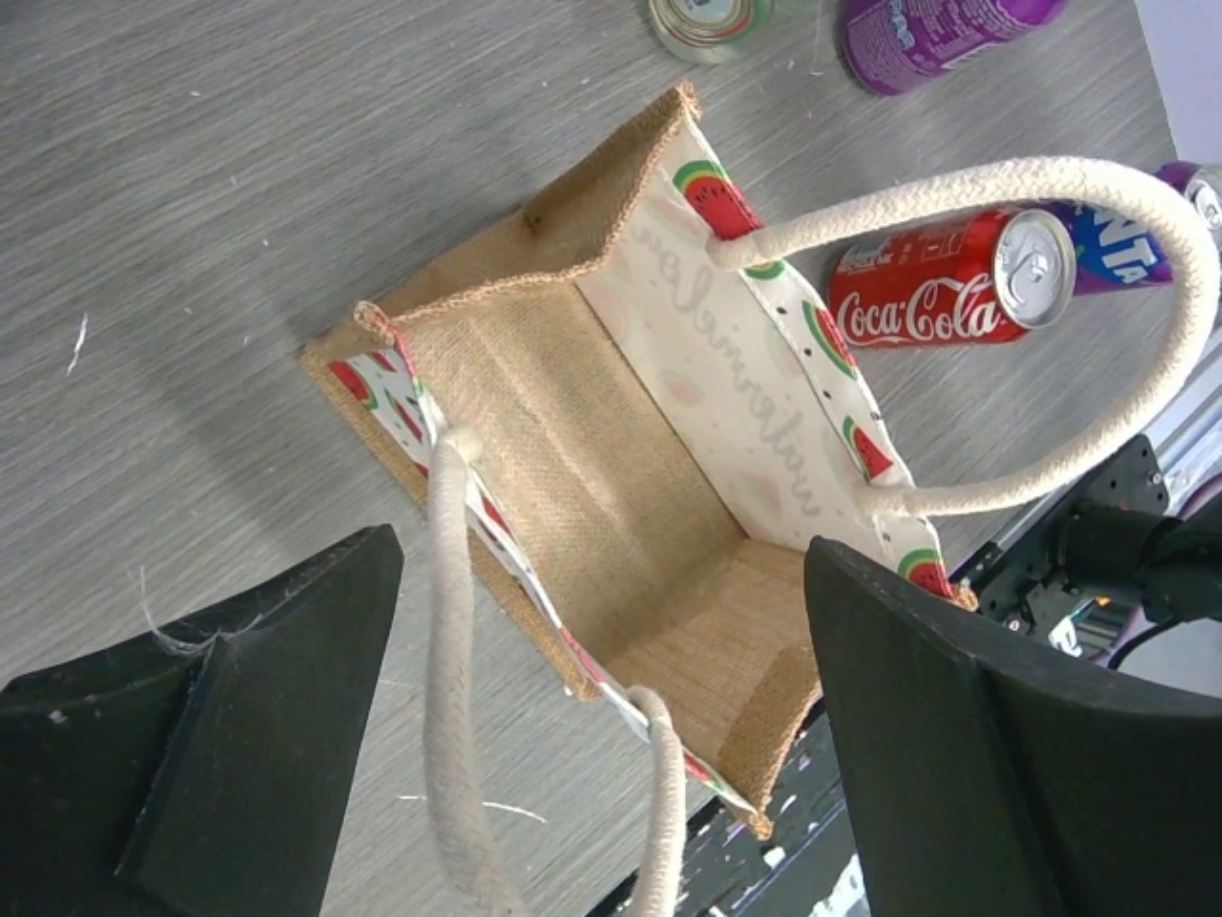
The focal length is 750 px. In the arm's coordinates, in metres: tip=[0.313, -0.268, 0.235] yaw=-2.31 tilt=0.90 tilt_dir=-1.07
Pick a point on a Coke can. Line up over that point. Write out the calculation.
Coke can: pixel (982, 277)
Spot straight below the gripper: (497, 506)
Gap right in the image ≈ 0.229 m
Gap up in the image ≈ 0.093 m
Image right, in the arm's axes = (cos(yaw), sin(yaw)) = (cos(-2.31), sin(-2.31)) = (-0.674, -0.739)
Image up, in the arm's axes = (-sin(yaw), cos(yaw)) = (0.739, -0.674)
Move = gap right × image right + gap up × image up = 0.229 × (-0.674, -0.739) + 0.093 × (0.739, -0.674) = (-0.086, -0.232) m
New position = tip + move = (0.313, -0.268) + (-0.086, -0.232) = (0.227, -0.500) m
Distance to move = √((-0.086)² + (-0.232)²) = 0.247 m
Lined up before moving (within 0.02 m)? 0.247 ≥ 0.02, so no
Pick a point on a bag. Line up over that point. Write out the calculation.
Bag: pixel (663, 396)
Spot straight below the gripper: (497, 506)
Gap right in the image ≈ 0.119 m
Gap up in the image ≈ 0.041 m
Image right, in the arm's axes = (cos(yaw), sin(yaw)) = (cos(-2.31), sin(-2.31)) = (-0.674, -0.739)
Image up, in the arm's axes = (-sin(yaw), cos(yaw)) = (0.739, -0.674)
Move = gap right × image right + gap up × image up = 0.119 × (-0.674, -0.739) + 0.041 × (0.739, -0.674) = (-0.050, -0.116) m
New position = tip + move = (0.313, -0.268) + (-0.050, -0.116) = (0.263, -0.384) m
Distance to move = √((-0.050)² + (-0.116)²) = 0.126 m
Lined up before moving (within 0.02 m)? 0.126 ≥ 0.02, so no
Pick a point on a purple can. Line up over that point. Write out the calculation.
Purple can: pixel (902, 42)
Spot straight below the gripper: (497, 506)
Gap right in the image ≈ 0.237 m
Gap up in the image ≈ 0.227 m
Image right, in the arm's axes = (cos(yaw), sin(yaw)) = (cos(-2.31), sin(-2.31)) = (-0.674, -0.739)
Image up, in the arm's axes = (-sin(yaw), cos(yaw)) = (0.739, -0.674)
Move = gap right × image right + gap up × image up = 0.237 × (-0.674, -0.739) + 0.227 × (0.739, -0.674) = (0.008, -0.328) m
New position = tip + move = (0.313, -0.268) + (0.008, -0.328) = (0.321, -0.596) m
Distance to move = √(0.008² + (-0.328)²) = 0.328 m
Lined up before moving (within 0.02 m)? 0.328 ≥ 0.02, so no
